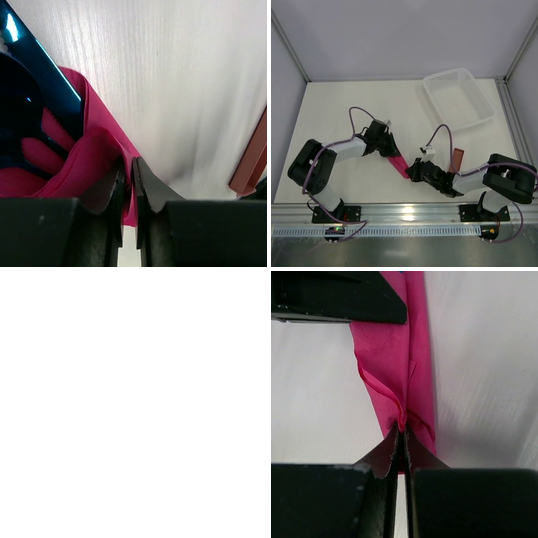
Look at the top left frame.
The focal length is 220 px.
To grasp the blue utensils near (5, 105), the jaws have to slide left.
